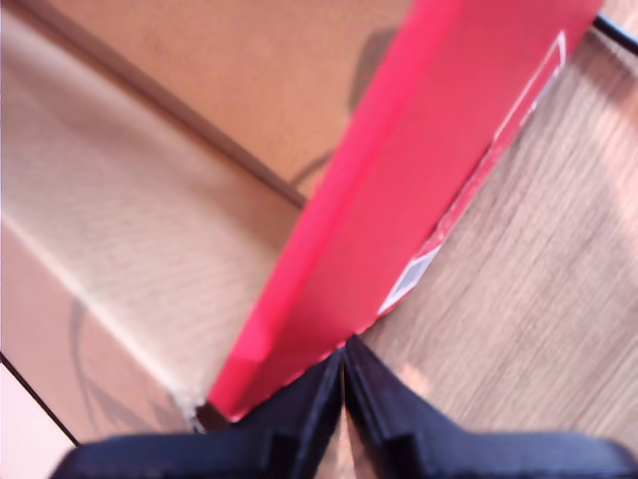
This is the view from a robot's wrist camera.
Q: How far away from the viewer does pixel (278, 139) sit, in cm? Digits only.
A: 20.7
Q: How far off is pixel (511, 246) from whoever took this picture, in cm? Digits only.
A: 17.0
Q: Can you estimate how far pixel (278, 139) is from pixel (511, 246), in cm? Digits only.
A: 11.1
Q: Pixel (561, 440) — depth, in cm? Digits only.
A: 5.6
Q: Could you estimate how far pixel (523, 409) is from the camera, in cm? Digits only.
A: 17.1
